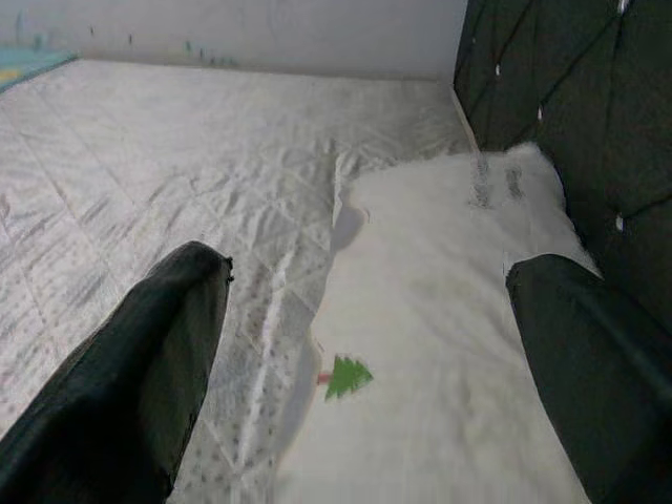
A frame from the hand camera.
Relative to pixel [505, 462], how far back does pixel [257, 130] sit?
Close to 736 mm.

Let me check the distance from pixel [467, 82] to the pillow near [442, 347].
About 950 mm apart.

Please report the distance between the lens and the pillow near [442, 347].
The camera is 353 mm from the pillow near [442, 347].

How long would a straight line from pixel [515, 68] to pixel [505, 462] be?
Approximately 719 mm.

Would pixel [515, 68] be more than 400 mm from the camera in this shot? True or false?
true

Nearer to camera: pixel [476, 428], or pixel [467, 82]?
Pixel [476, 428] is closest.

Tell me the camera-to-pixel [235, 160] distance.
Approximately 912 mm.

